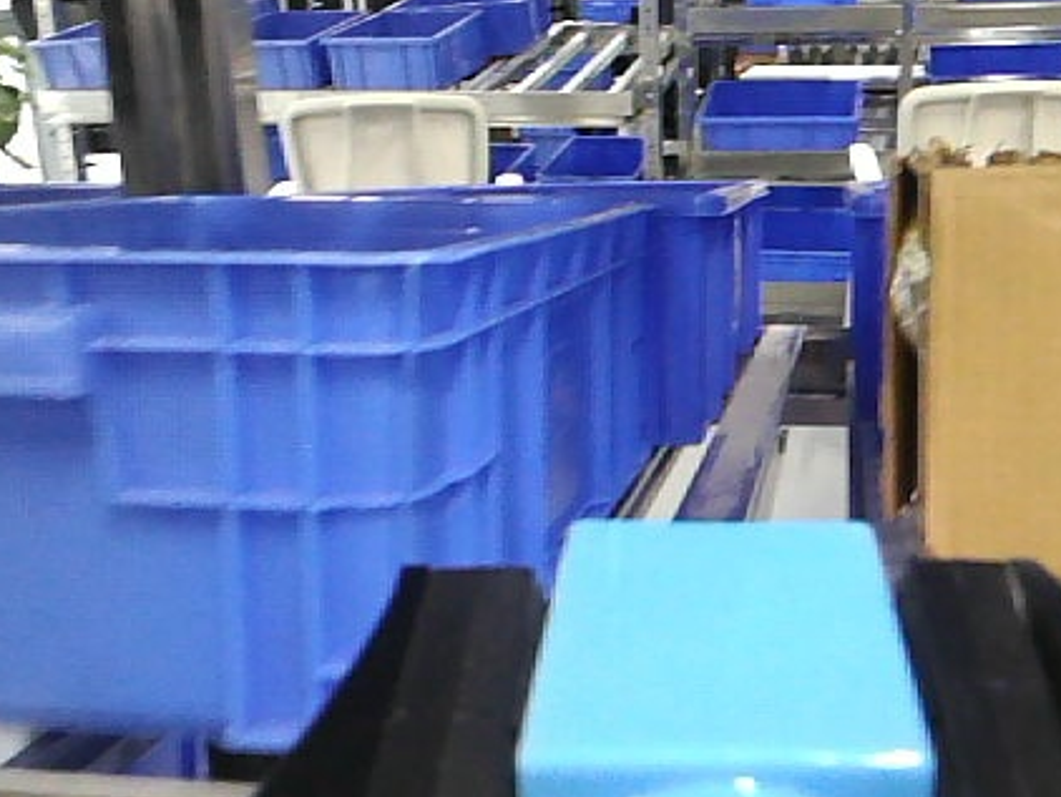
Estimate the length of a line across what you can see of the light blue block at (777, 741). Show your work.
Actual span ≈ 2.8 cm
Edge pixels: (521, 741), (929, 741)
Span in the image = 929 - 521 = 408 px
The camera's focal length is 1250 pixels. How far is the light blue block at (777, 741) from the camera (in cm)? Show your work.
Distance = focal length · actual span / span in the image = 1250 · 2.8 / 408 = 8.6 cm
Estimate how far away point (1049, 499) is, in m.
0.439
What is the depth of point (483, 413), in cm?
43.6
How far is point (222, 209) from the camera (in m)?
0.856
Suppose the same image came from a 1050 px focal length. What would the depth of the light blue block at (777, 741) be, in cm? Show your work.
Distance = focal length · actual span / span in the image = 1050 · 2.8 / 408 = 7.2 cm
